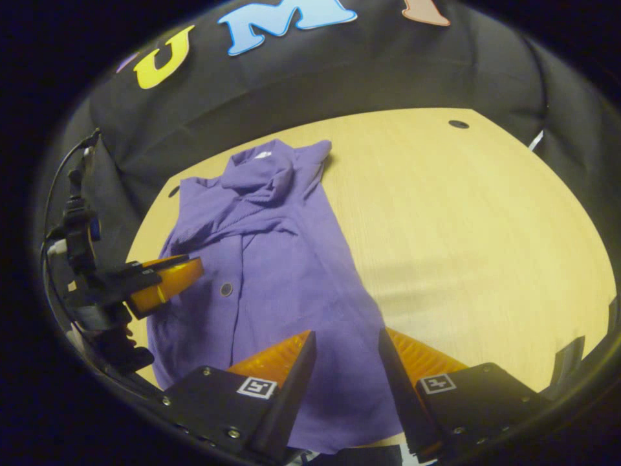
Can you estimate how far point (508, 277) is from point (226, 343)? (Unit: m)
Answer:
The distance of point (226, 343) from point (508, 277) is about 0.34 m.
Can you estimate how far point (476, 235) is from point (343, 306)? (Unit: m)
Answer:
The distance of point (343, 306) from point (476, 235) is about 0.18 m.
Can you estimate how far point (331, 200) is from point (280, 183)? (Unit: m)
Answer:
The distance of point (280, 183) from point (331, 200) is about 0.08 m.
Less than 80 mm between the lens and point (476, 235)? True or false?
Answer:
False.
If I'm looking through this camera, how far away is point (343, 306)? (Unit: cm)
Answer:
The depth of point (343, 306) is 19 cm.
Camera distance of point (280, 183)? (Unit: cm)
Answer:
Point (280, 183) lies at roughly 28 cm from the camera.
